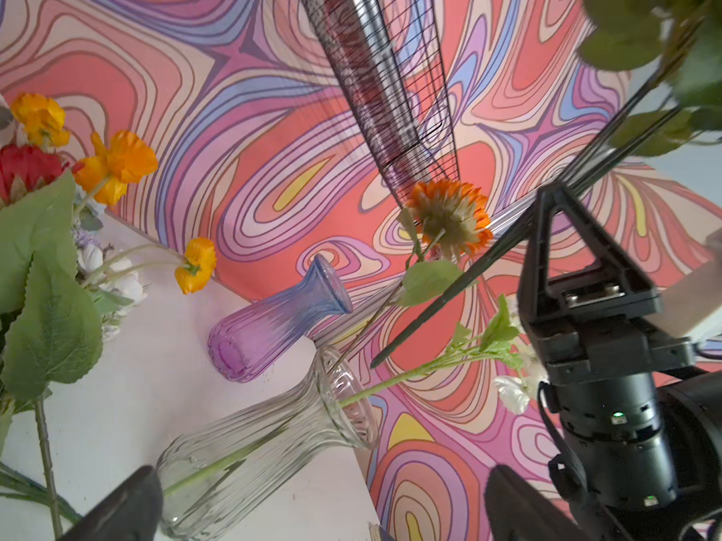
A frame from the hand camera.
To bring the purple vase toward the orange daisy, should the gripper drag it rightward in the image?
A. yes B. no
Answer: A
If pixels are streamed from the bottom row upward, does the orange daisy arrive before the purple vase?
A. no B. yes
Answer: A
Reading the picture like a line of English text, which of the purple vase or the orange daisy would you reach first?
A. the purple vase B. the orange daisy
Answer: A
